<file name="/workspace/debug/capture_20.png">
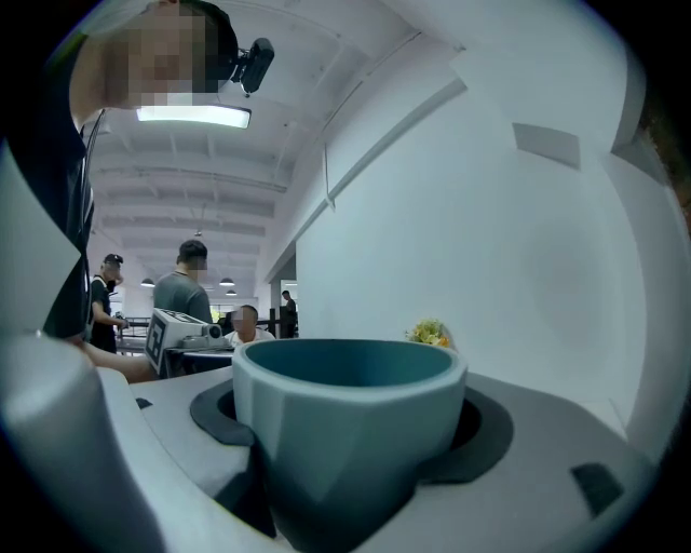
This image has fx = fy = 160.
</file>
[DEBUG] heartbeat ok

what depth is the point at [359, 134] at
1.009 m
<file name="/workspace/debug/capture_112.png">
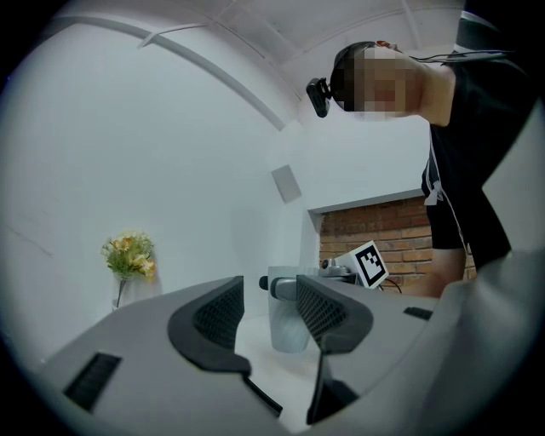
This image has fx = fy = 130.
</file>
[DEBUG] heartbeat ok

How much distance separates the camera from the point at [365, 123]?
0.673 m
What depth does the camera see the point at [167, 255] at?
0.361 m
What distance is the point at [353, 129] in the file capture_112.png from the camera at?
0.731 m
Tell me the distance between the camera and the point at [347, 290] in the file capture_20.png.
1.149 m
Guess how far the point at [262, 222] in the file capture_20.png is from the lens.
4.156 m
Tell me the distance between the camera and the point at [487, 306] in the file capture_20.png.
0.461 m
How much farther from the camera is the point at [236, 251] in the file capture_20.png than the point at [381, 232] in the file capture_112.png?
4.113 m
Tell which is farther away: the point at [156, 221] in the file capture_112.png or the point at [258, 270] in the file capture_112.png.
The point at [258, 270] in the file capture_112.png
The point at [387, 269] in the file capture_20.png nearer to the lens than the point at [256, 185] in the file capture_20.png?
Yep
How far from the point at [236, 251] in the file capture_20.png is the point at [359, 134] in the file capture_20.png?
5.192 m
